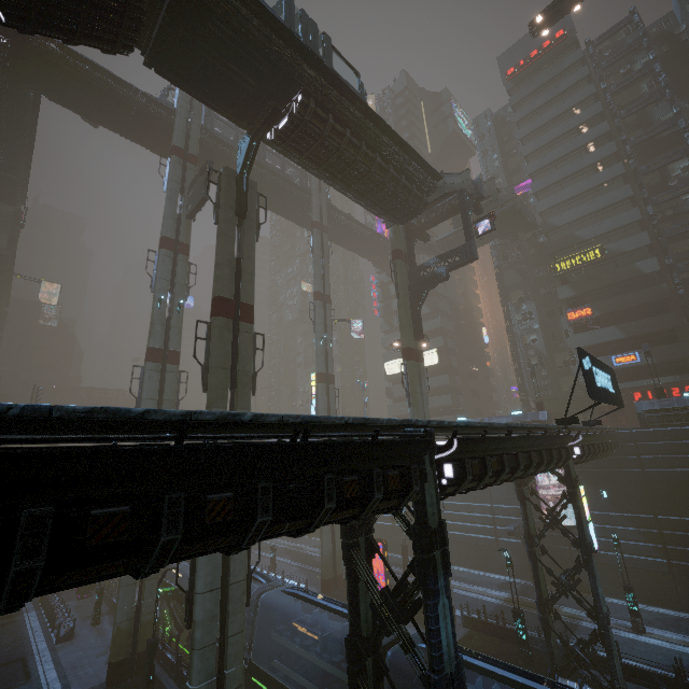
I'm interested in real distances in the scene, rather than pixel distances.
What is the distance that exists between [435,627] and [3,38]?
42.2 m

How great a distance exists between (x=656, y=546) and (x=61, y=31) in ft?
141

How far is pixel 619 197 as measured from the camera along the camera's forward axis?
124ft

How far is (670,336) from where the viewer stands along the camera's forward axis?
3325cm

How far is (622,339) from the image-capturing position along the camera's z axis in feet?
117

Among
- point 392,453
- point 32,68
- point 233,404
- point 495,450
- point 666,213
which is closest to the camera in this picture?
point 392,453

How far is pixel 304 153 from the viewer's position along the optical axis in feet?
65.4

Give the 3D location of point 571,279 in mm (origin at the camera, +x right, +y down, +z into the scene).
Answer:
(26436, -7598, 40188)

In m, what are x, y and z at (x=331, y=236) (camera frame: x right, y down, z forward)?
(-1.94, -15.61, 49.72)

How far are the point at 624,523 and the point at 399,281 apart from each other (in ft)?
82.6

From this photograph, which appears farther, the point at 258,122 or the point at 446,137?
the point at 446,137

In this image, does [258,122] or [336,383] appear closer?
[258,122]

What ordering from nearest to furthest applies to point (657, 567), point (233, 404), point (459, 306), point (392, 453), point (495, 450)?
point (392, 453) < point (495, 450) < point (233, 404) < point (657, 567) < point (459, 306)

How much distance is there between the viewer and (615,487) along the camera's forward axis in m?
26.8

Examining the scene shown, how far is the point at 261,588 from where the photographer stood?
20.0m

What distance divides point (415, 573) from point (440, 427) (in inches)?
158

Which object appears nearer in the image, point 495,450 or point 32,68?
point 495,450

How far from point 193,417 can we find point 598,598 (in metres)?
21.4

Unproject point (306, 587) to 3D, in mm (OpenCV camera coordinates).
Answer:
(-3261, 20711, 29391)

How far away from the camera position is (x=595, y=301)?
125ft

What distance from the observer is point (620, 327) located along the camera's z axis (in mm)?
35812

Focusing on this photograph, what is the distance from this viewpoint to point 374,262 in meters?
57.5

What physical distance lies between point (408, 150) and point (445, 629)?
2405cm
